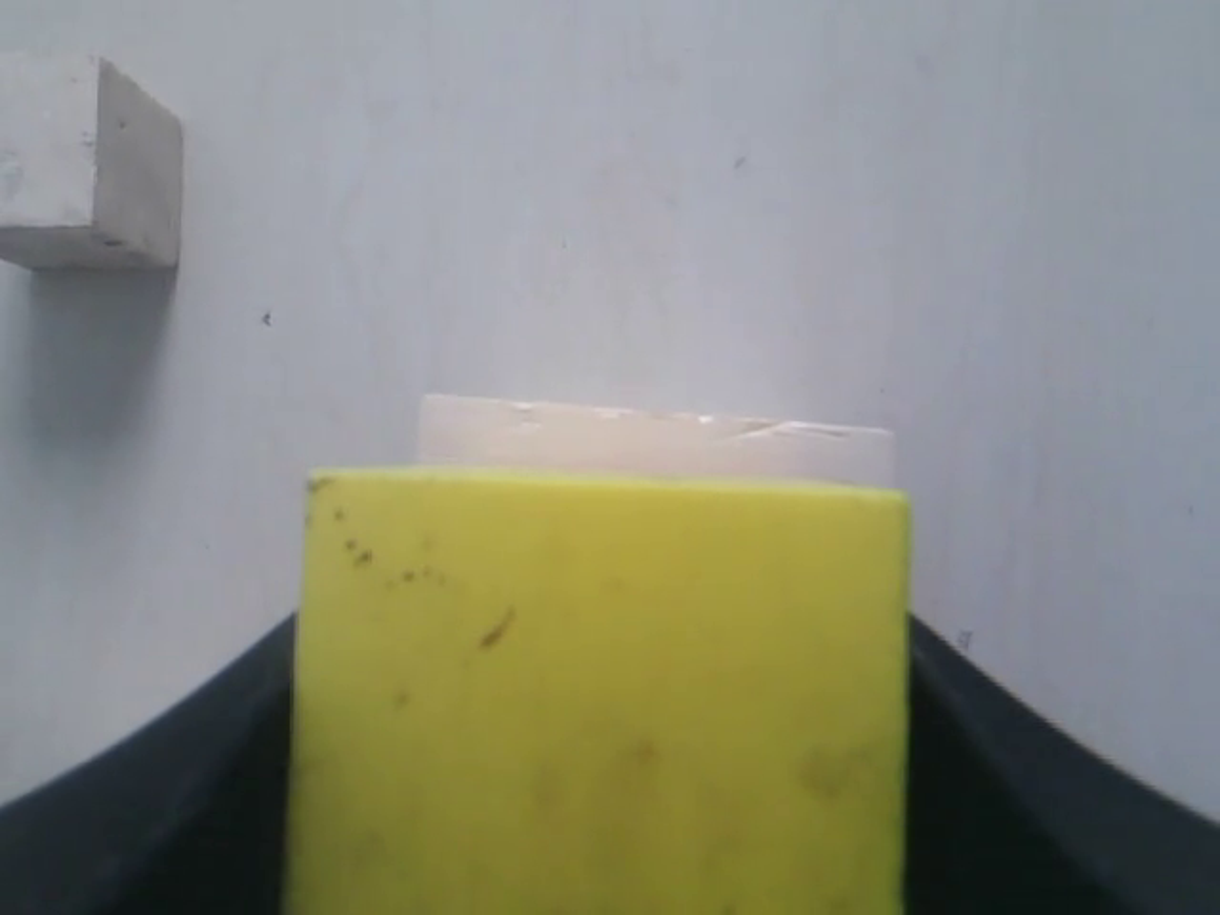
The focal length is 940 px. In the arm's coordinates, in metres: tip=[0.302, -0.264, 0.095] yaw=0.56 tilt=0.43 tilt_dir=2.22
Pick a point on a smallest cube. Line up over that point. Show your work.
Smallest cube: pixel (90, 151)
Where the gripper would land: (619, 665)
Gap right in the picture: about -0.118 m
Gap up in the picture: about 0.095 m
Picture right, in the arm's axes = (cos(yaw), sin(yaw)) = (cos(0.56), sin(0.56)) = (0.847, 0.531)
Picture up, in the arm's axes = (-sin(yaw), cos(yaw)) = (-0.531, 0.847)
Move = gap right * picture right + gap up * picture up = -0.118 * (0.847, 0.531) + 0.095 * (-0.531, 0.847) = (-0.150, 0.018) m
Target = tip + move = (0.302, -0.264) + (-0.150, 0.018) = (0.152, -0.246) m
Distance to move = sqrt((-0.150)^2 + 0.018^2) = 0.151 m
Lined up already (within 0.02 m)? 0.151 >= 0.02, so no
